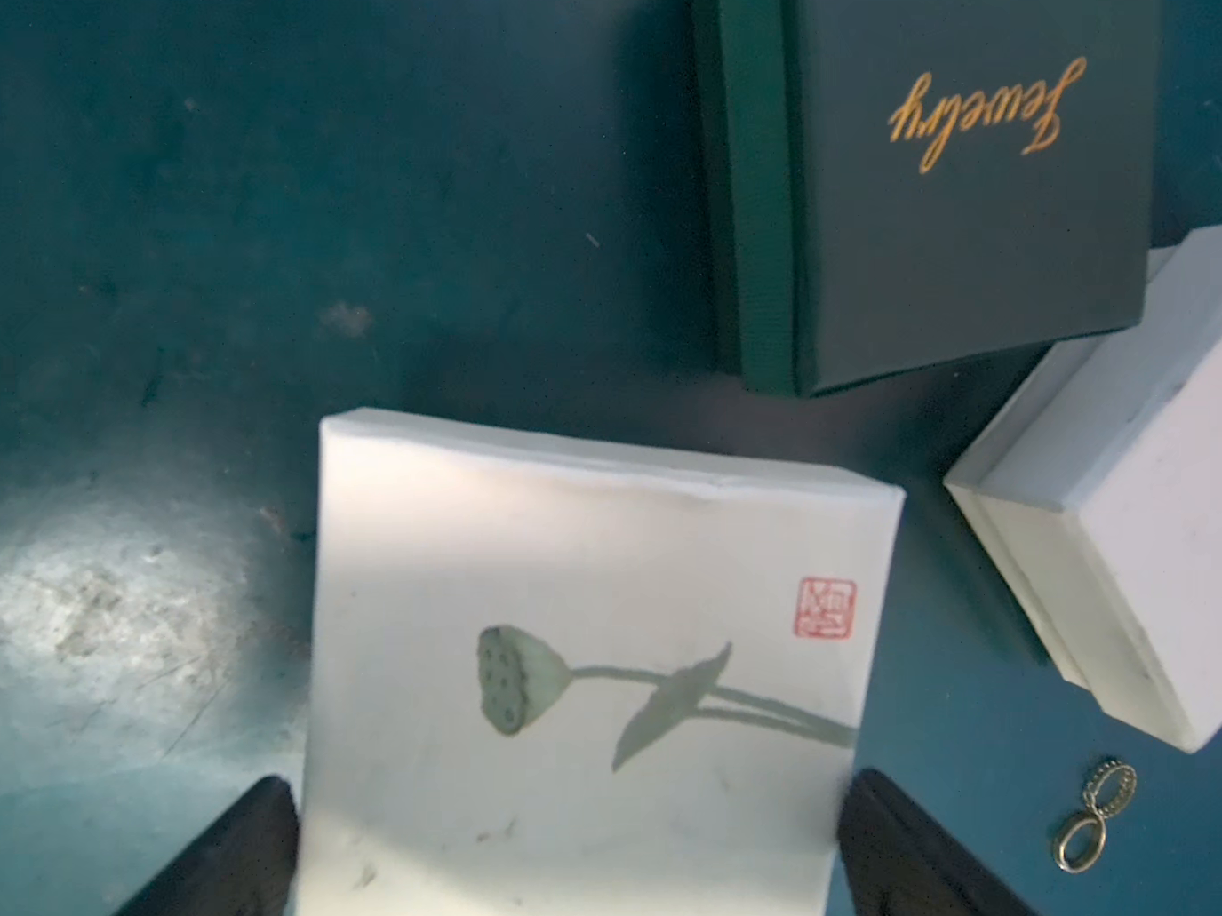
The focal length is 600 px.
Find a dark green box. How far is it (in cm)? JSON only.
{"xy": [931, 203], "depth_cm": 11.0}
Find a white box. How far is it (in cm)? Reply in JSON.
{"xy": [1174, 489], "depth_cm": 13.8}
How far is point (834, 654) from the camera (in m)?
0.094
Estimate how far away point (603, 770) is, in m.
0.096
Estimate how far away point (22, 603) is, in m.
0.109
